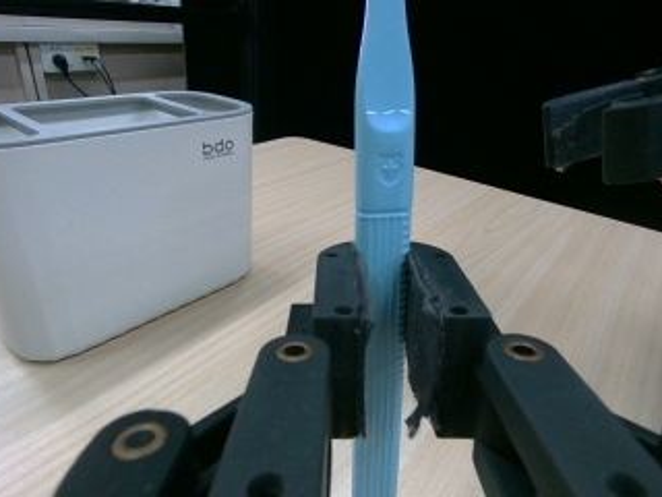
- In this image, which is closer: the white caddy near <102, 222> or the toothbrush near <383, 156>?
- the toothbrush
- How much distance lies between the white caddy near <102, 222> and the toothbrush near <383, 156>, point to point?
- around 17.7 centimeters
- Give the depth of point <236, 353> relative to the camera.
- around 24.4 centimeters
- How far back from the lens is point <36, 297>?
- around 20.9 centimeters
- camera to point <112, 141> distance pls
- around 20.1 centimeters
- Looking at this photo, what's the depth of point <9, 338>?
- around 22.6 centimeters
